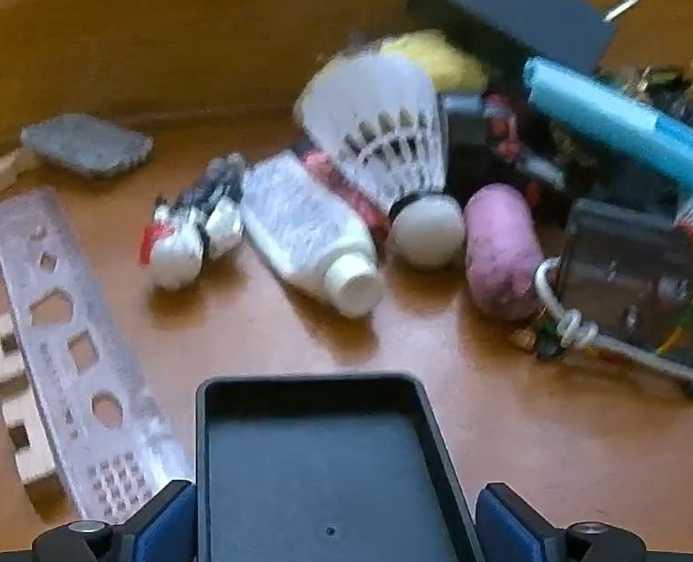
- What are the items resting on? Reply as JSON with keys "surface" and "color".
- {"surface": "wooden tabletop", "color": "brown"}
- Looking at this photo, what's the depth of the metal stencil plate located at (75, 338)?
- 22.9cm
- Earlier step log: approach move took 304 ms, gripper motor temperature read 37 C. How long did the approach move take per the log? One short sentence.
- The approach move took 304 ms.
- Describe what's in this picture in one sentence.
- A black tray sits at the bottom between gripper parts, facing a cluttered brown surface with a shuttlecock, a white tube, a pink cylinder, a clear stencil strip and other odds and ends.
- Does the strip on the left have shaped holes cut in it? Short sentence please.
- Yes, it has several shaped holes cut through it.
